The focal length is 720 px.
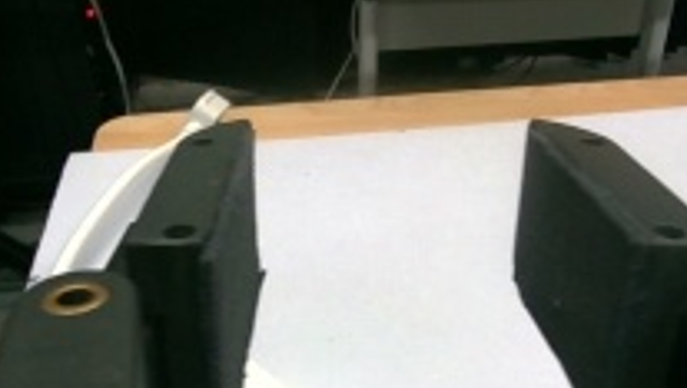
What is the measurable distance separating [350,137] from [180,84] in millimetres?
1701

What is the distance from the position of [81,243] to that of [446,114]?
11.40 inches

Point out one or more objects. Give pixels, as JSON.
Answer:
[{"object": "cable", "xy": [117, 203]}]

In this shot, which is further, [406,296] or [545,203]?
[406,296]

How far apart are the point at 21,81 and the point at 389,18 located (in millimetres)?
863

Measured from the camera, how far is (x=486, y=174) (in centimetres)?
42.2

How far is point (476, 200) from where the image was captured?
0.394 meters

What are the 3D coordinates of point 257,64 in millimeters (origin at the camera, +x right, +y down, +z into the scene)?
(-243, -364, 2041)

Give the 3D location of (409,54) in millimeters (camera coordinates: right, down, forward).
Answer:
(176, -369, 1926)

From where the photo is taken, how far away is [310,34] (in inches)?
78.15

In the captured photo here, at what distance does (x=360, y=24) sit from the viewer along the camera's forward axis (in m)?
1.775

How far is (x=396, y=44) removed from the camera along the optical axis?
1.831 meters

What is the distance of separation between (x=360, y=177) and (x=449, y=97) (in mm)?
170

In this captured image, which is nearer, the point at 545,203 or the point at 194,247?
the point at 194,247

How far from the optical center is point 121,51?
6.600ft

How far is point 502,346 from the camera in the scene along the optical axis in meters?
0.292

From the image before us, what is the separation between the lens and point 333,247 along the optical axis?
0.355 m

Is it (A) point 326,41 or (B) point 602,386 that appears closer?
(B) point 602,386
